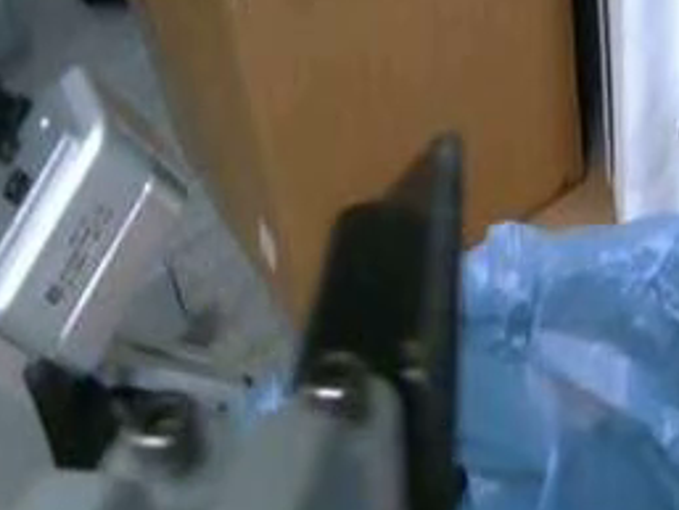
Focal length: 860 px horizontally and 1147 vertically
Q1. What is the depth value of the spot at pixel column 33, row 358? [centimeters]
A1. Approximately 19.5 centimeters.

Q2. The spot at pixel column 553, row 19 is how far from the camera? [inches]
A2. 32.2 inches.

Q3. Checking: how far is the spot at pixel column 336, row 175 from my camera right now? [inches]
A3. I'd estimate 30.3 inches.

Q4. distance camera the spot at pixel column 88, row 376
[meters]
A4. Around 0.202 meters.

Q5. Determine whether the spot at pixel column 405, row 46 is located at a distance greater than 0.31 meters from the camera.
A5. Yes

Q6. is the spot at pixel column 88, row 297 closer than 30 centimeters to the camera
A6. Yes

